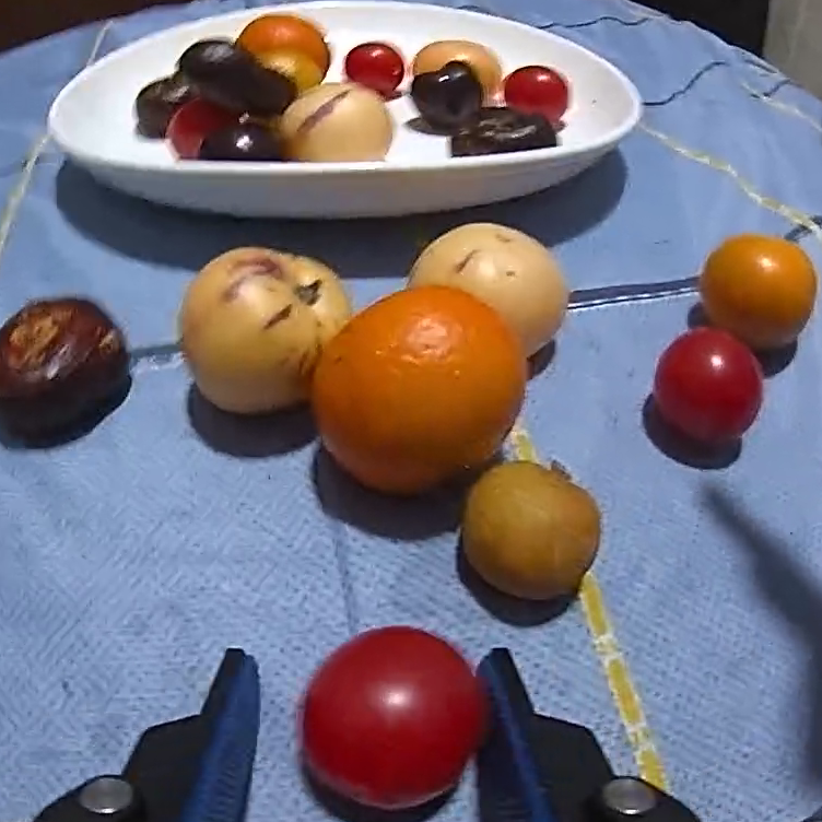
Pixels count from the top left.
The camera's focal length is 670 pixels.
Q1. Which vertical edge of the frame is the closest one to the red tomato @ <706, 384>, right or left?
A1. Right

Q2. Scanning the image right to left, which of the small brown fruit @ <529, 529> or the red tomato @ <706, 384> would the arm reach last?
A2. The small brown fruit

